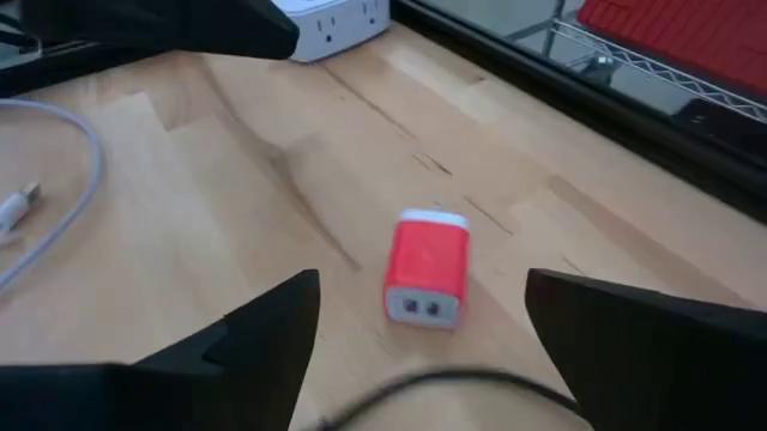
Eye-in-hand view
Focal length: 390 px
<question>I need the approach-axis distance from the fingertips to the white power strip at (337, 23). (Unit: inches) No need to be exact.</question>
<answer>10</answer>
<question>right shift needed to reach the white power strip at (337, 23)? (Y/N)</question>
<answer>N.</answer>
